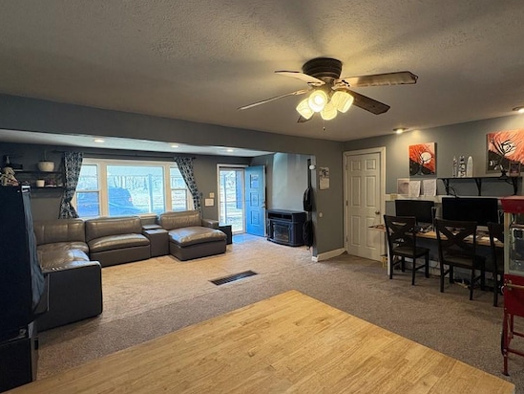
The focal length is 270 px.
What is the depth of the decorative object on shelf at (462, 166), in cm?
399.6
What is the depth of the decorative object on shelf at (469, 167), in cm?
392.4
